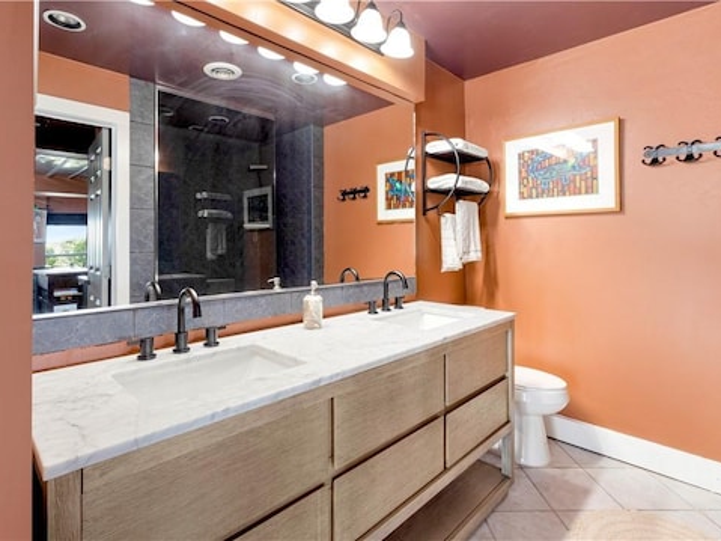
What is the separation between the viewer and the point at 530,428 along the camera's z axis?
224 cm

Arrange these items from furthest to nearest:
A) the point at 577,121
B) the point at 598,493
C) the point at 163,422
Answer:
the point at 577,121 > the point at 598,493 > the point at 163,422

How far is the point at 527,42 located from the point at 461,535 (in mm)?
2482

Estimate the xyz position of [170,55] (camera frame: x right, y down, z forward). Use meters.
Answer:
(-0.66, -0.75, 1.37)

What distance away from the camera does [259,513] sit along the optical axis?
2.93 ft

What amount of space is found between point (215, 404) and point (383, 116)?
5.87 feet

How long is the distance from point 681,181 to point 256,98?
82.1 inches

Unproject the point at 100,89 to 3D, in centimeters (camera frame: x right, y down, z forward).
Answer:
(-80, -55, 120)

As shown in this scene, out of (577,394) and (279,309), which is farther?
(577,394)

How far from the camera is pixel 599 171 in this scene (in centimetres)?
230

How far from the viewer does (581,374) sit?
2.42m

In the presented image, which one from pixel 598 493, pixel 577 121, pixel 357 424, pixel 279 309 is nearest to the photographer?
pixel 357 424

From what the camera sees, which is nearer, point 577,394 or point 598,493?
point 598,493

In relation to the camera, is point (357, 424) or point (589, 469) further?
point (589, 469)

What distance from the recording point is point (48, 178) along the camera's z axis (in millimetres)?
1067

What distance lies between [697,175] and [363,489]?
7.06ft

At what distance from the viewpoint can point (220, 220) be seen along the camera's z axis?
1.46 metres

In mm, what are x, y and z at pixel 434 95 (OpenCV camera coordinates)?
(453, -1086, 2527)

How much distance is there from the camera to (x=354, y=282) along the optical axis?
2.00m

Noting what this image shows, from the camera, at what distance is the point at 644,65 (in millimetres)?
2176

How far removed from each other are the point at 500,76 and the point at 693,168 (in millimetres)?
1204

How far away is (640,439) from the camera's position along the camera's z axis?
2.24m

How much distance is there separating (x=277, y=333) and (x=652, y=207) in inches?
79.8
